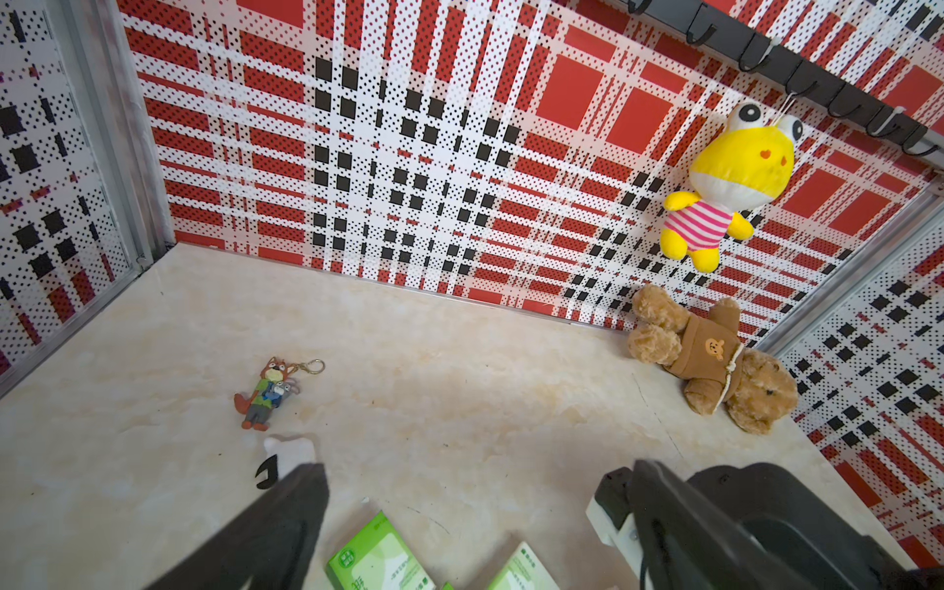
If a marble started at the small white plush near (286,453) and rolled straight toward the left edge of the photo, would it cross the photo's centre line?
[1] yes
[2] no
2
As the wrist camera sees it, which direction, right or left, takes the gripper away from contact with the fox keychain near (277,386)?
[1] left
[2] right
2
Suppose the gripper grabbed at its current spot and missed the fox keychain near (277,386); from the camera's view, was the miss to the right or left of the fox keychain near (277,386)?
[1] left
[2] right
2
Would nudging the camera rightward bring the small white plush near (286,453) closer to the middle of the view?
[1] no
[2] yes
1
